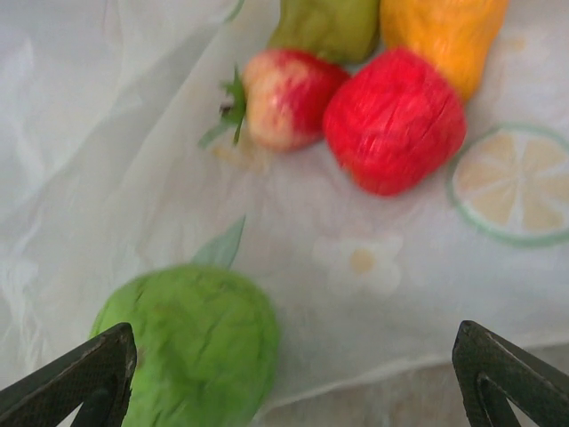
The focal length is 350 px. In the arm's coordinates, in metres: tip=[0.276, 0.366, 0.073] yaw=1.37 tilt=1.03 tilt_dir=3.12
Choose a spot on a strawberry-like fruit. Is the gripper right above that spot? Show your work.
Strawberry-like fruit: at (284, 96)
Going straight down, the gripper lands at: (338, 370)
Offset right in the picture: about -0.010 m
Offset up in the picture: about 0.125 m
Picture right, in the arm's axes = (cos(yaw), sin(yaw)) = (cos(1.37), sin(1.37)) = (0.199, 0.980)
Picture up, in the arm's axes = (-sin(yaw), cos(yaw)) = (-0.980, 0.199)
Move = offset right * picture right + offset up * picture up = -0.010 * (0.199, 0.980) + 0.125 * (-0.980, 0.199) = (-0.124, 0.015) m
Target = tip + move = (0.276, 0.366) + (-0.124, 0.015) = (0.152, 0.381) m
Distance to move = sqrt((-0.124)^2 + 0.015^2) = 0.125 m
Lined up (within 0.02 m)? 0.125 >= 0.02, so no
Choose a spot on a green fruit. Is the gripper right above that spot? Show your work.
Green fruit: at (187, 347)
Going straight down, the gripper lands at: (338, 370)
Offset right in the picture: about -0.038 m
Offset up in the picture: about 0.001 m
Picture right, in the arm's axes = (cos(yaw), sin(yaw)) = (cos(1.37), sin(1.37)) = (0.199, 0.980)
Picture up, in the arm's axes = (-sin(yaw), cos(yaw)) = (-0.980, 0.199)
Move = offset right * picture right + offset up * picture up = -0.038 * (0.199, 0.980) + 0.001 * (-0.980, 0.199) = (-0.009, -0.037) m
Target = tip + move = (0.276, 0.366) + (-0.009, -0.037) = (0.267, 0.329) m
Distance to move = sqrt((-0.009)^2 + (-0.037)^2) = 0.038 m
Lined up (within 0.02 m)? 0.038 >= 0.02, so no
